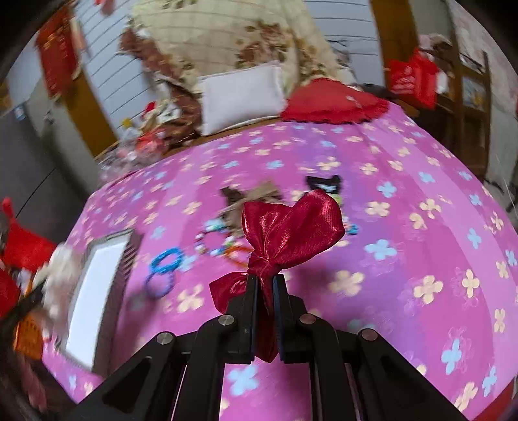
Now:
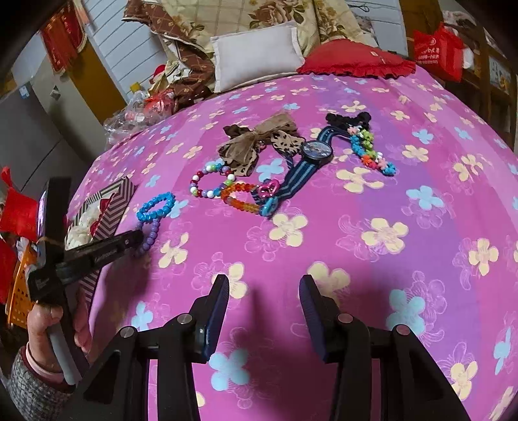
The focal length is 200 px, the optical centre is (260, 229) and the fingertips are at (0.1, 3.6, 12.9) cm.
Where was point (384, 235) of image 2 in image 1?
[345, 283]
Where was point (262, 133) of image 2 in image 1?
[253, 199]
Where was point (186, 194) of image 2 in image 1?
[192, 250]
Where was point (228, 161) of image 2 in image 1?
[227, 224]
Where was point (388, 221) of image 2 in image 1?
[349, 272]
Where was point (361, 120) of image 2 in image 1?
[333, 182]
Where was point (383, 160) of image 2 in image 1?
[348, 222]
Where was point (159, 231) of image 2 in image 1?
[173, 282]
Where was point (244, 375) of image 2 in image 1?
[255, 381]
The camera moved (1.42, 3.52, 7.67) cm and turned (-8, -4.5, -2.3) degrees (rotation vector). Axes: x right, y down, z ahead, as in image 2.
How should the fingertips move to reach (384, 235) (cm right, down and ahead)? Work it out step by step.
In image 1: (345, 283)
Lens distortion: too large to triangulate
Estimated depth ≈ 15.0 cm
Right of the camera ≈ 10.8 cm
Down from the camera ≈ 0.5 cm
From the fingertips = (right, down, depth) − fingertips = (10.8, 0.5, 15.0) − (0.1, 3.6, 12.9) = (10.7, -3.1, 2.1) cm
Would the fingertips close on that exact spot? no
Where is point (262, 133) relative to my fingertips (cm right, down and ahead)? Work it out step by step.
In image 1: (253, 199)
Lens distortion: too large to triangulate
Estimated depth ≈ 25.2 cm
Right of the camera ≈ 0.2 cm
Down from the camera ≈ -13.3 cm
From the fingertips = (right, down, depth) − fingertips = (0.2, -13.3, 25.2) − (0.1, 3.6, 12.9) = (0.1, -16.9, 12.3) cm
Would the fingertips close on that exact spot? no
